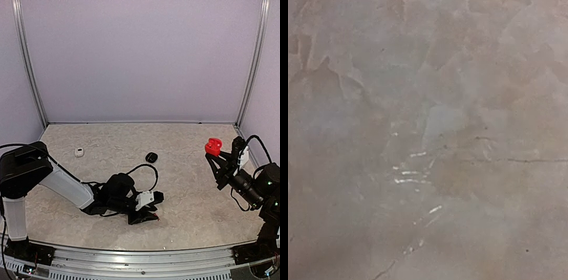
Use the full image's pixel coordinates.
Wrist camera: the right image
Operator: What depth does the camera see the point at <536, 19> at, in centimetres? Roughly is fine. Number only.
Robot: 16
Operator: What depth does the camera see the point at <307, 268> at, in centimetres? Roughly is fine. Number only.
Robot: 11
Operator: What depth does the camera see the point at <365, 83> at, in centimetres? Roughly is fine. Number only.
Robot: 15
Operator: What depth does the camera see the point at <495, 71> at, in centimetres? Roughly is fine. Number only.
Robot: 14
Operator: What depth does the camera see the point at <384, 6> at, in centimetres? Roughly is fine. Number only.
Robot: 17
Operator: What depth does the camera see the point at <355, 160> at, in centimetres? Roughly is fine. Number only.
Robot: 13
